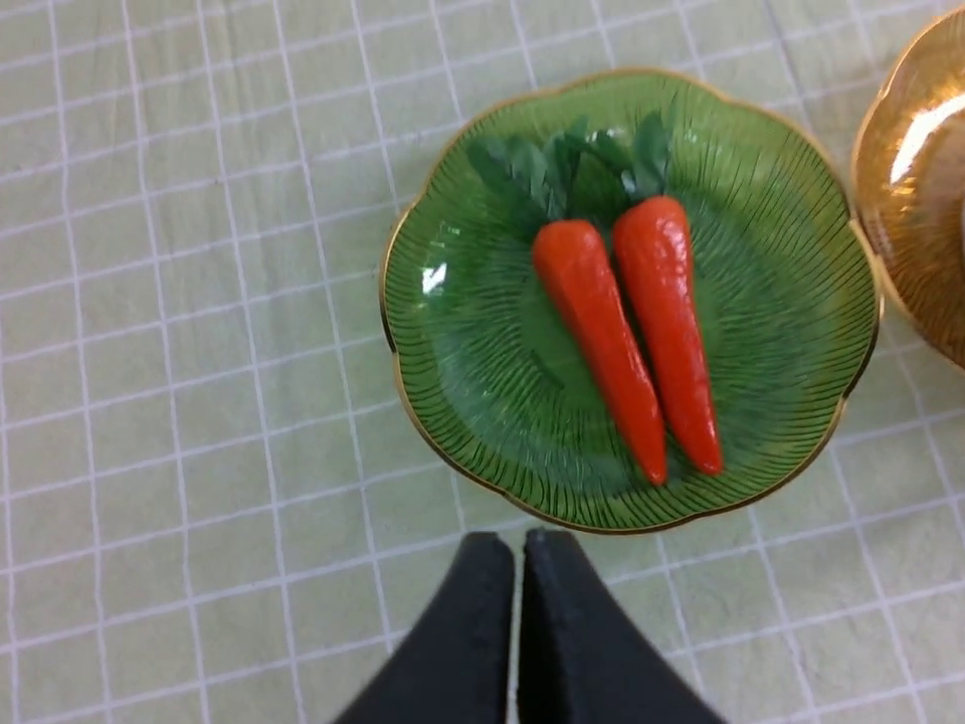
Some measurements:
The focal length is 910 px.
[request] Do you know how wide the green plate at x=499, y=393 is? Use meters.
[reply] 0.238 m or so.
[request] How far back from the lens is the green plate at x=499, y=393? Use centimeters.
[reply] It's 48.4 cm away.
